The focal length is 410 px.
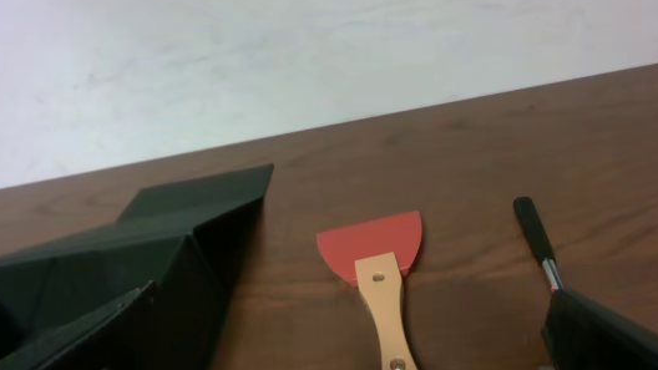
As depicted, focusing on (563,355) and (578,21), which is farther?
(578,21)

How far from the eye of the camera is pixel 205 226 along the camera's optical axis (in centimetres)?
34.0

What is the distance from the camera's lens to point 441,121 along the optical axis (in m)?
0.546

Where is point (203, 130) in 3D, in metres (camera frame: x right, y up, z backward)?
(-0.191, 0.085, -0.629)

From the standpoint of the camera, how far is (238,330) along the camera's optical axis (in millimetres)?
324

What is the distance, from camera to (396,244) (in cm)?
34.6

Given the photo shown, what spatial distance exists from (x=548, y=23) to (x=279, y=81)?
0.374m

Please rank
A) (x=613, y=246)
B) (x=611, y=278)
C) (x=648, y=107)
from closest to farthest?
(x=611, y=278)
(x=613, y=246)
(x=648, y=107)

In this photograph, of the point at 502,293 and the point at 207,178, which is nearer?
the point at 502,293

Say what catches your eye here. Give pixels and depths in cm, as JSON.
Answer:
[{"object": "scraper", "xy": [384, 289], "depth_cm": 30.4}]

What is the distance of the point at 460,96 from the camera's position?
1.901 feet

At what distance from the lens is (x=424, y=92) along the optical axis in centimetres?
57.9

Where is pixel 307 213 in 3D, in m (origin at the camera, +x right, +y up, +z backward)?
(-0.023, -0.031, -0.438)

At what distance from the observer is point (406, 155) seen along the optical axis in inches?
19.31

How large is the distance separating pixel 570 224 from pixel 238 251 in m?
0.305

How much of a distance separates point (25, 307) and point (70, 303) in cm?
4.1

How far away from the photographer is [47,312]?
1.187 feet

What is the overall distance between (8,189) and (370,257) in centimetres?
69.4
